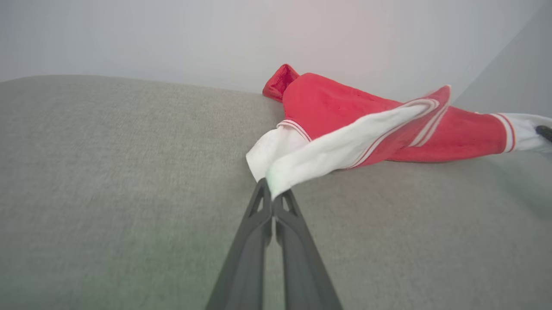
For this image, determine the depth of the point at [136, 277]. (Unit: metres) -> about 0.130 m
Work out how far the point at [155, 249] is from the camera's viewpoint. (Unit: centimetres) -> about 14.2 cm
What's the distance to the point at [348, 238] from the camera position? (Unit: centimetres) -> about 18.0 cm
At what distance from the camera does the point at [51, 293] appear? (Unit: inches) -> about 4.5 in
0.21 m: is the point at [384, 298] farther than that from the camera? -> no
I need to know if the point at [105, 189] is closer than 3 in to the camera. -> no
